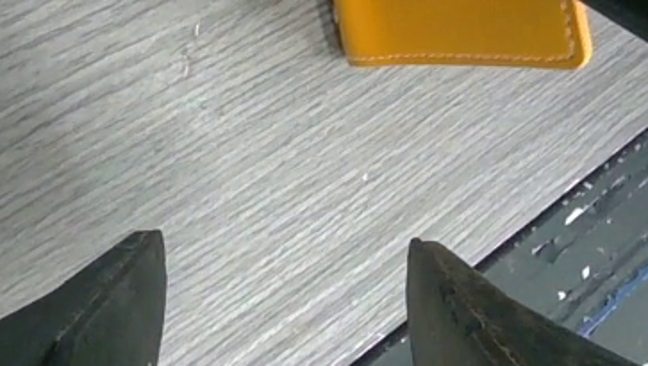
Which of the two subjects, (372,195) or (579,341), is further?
(372,195)

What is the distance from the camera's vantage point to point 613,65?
1.038 feet

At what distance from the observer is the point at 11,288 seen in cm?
19.0

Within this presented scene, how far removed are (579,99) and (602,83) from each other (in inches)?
0.61

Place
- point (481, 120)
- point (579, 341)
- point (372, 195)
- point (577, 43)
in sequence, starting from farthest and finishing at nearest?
point (481, 120), point (372, 195), point (577, 43), point (579, 341)

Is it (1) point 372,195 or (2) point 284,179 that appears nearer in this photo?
(2) point 284,179

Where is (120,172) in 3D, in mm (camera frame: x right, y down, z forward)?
(-53, -3, 201)

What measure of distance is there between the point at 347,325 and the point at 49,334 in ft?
0.57

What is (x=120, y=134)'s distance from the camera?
19.9cm

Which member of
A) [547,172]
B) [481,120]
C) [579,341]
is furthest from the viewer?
[547,172]

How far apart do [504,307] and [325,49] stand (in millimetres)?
139

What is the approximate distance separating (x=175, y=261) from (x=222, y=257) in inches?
0.58

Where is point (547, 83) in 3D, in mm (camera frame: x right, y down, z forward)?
(84, -38, 294)

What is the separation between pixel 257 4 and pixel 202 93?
30 millimetres

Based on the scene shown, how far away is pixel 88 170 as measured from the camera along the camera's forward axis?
0.641ft

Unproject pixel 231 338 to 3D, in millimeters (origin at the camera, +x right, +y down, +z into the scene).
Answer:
(-28, 46, 232)

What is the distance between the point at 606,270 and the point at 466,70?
0.417 feet

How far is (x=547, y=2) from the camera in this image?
0.570ft

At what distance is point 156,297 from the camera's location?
13.8cm

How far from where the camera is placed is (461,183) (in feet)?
0.91

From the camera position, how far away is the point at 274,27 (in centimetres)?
21.9

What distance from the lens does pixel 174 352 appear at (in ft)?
0.73

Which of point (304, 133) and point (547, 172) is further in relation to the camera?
point (547, 172)
